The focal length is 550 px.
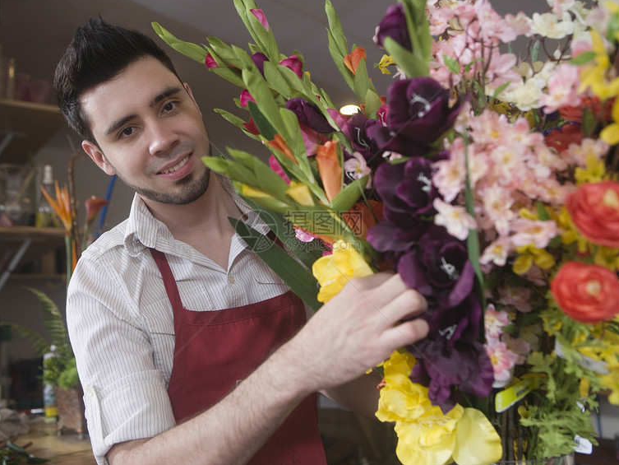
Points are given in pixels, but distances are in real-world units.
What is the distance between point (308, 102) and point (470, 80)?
0.13m

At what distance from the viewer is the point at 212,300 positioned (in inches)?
28.2

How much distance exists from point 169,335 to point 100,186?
0.24m

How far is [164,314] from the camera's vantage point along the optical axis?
27.0 inches

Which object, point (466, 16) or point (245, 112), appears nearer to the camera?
point (466, 16)

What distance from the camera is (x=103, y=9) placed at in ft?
1.58

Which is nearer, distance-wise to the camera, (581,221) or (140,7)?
(581,221)

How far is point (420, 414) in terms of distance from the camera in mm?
400

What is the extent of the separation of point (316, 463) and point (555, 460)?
370 mm

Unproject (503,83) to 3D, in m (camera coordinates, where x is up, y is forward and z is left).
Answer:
(0.10, 0.38, -0.13)

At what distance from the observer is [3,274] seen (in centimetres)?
185

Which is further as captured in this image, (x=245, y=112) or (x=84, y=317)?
(x=84, y=317)

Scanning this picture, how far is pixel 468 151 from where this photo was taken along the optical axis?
334 millimetres

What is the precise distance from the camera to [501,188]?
13.0 inches

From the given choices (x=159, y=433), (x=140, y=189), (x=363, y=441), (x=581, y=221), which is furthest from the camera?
(x=363, y=441)

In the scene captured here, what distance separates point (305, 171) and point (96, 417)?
1.41 ft

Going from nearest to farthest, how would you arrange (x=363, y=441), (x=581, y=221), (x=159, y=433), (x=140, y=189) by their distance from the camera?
(x=581, y=221)
(x=140, y=189)
(x=159, y=433)
(x=363, y=441)

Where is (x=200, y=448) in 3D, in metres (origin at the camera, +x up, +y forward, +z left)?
(-0.22, 0.55, 0.11)

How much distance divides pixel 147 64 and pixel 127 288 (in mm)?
285

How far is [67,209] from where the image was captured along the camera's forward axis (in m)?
0.83

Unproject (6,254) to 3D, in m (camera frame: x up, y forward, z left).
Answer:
(-0.07, 1.84, 1.02)

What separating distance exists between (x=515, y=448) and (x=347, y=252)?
8.2 inches

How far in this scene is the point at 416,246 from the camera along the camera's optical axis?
1.21 ft
